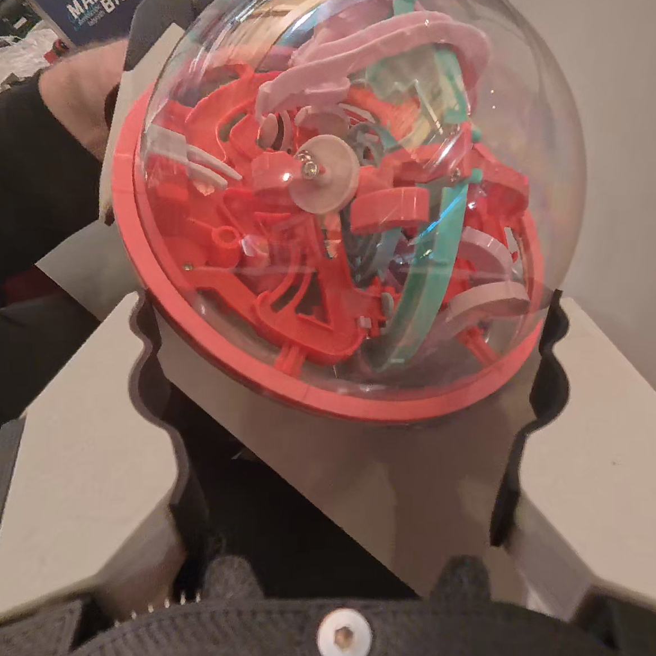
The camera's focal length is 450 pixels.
<question>Could you estimate how far the ball near column 354, row 165 is from the camera (mm)?</question>
<answer>Roughly 115 millimeters</answer>
<question>Are the camera and the point at column 281, row 481 separated by more than 100 millimeters? Write 1 for yes and 0 for no.</question>
<answer>1</answer>
<question>Find the depth of the point at column 485, row 528. [mm]</question>
<answer>Roughly 182 millimeters</answer>
<question>Checking: how far is the point at column 602, row 236 from my camera right now (mm)?</question>
<answer>Roughly 224 millimeters</answer>
